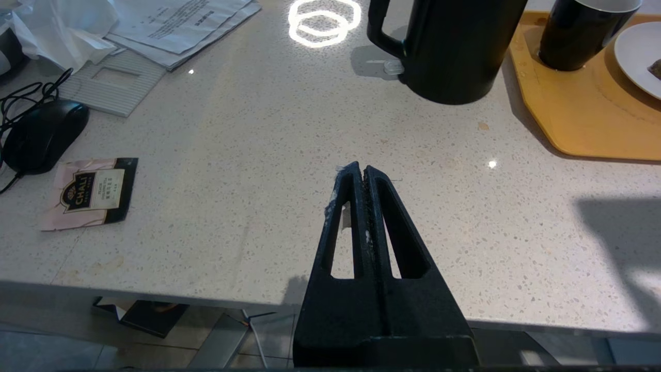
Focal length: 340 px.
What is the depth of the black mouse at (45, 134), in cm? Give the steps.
Physical size ≈ 6.8 cm
Opposite edges: (23, 116), (64, 150)
Apparent size = √((64 - 23)² + (150 - 116)²) = 53 px
Depth = focal length × physical size / apparent size = 340 × 6.8 / 53 = 43.6 cm
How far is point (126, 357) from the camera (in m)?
1.032
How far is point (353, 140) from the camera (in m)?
0.419
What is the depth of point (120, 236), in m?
0.354
